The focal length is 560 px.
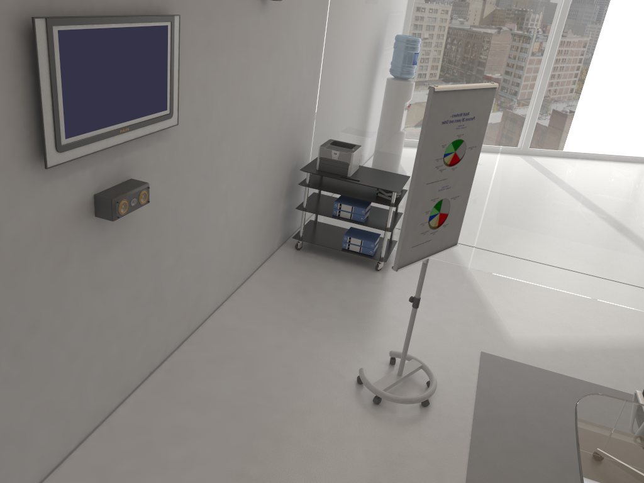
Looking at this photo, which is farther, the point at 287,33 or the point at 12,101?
the point at 287,33

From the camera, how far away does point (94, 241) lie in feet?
9.22

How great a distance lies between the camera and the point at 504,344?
4.59 meters

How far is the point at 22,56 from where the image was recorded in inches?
83.7

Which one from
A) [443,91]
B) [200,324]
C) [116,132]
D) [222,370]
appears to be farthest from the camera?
[200,324]

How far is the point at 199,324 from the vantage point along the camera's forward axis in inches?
169

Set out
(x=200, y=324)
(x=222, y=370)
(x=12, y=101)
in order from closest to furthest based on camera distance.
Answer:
(x=12, y=101) < (x=222, y=370) < (x=200, y=324)

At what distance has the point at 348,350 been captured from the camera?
167 inches

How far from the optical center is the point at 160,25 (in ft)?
9.22

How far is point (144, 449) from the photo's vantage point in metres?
3.15

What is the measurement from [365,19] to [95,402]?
13.2 ft

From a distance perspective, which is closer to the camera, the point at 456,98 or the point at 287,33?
the point at 456,98

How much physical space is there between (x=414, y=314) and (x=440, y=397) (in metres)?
0.69

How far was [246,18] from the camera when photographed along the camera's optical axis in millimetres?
3793

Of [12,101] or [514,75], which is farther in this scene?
[514,75]

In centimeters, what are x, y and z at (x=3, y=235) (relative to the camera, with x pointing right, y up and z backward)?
(-128, 2, -225)

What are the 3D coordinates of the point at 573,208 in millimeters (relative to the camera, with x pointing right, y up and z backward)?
(2381, 313, -5285)

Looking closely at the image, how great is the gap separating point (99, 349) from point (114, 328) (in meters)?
0.14

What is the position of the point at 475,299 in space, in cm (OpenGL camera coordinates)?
(144, -54, -522)

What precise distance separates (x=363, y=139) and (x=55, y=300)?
12.2ft

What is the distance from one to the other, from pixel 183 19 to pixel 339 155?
2.41 m

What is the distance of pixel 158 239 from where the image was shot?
3.40 metres

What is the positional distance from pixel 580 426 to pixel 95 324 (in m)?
2.52
